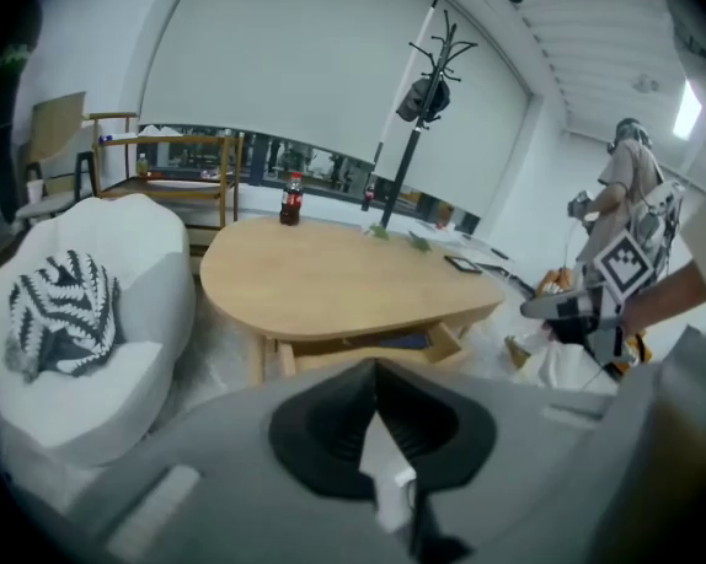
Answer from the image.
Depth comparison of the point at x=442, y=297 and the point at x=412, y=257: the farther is the point at x=412, y=257.
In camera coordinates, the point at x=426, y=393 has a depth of 0.070 m.
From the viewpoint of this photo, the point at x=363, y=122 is 1.018 m away.
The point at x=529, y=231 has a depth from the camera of 2.111 m.
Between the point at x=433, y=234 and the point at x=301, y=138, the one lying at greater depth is the point at x=433, y=234.
